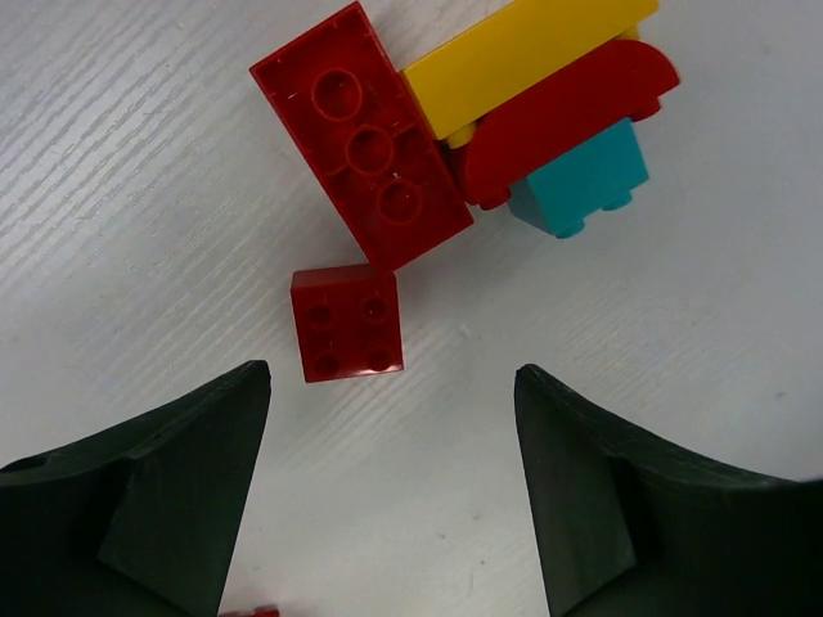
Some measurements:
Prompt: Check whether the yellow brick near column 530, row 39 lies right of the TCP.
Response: yes

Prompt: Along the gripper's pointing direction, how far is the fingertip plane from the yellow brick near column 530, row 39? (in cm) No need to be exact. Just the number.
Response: 5

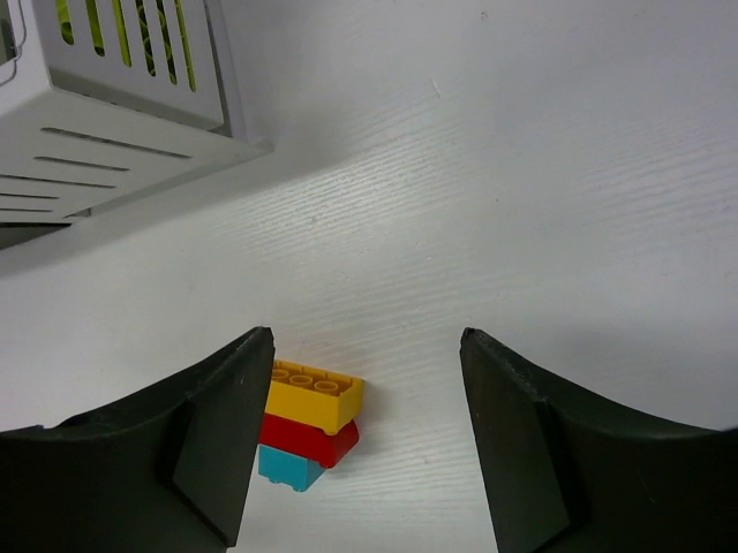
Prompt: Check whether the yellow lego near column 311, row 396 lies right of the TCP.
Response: no

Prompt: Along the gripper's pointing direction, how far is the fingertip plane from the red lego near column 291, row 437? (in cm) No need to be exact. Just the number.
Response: 1

